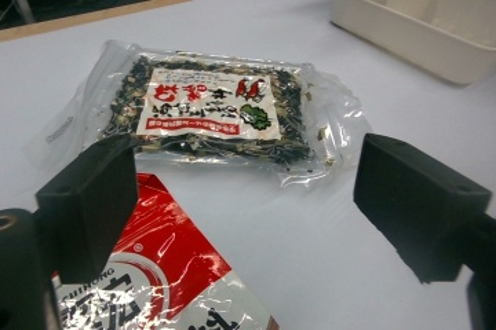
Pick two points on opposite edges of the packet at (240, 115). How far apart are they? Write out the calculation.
Actual size ≈ 27.6 cm
Endpoints: (70, 103), (368, 125)
Apparent size = √((368 - 70)² + (125 - 103)²) = 299 px
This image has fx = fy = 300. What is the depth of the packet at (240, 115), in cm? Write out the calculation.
Distance from the camera = focal length × actual size / apparent size = 300 × 27.6 / 299 = 27.7 cm
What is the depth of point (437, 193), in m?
0.072
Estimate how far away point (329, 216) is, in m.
0.224
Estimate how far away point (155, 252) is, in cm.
19.1
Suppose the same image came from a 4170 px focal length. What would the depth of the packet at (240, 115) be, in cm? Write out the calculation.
Distance from the camera = focal length × actual size / apparent size = 4170 × 27.6 / 299 = 384.9 cm
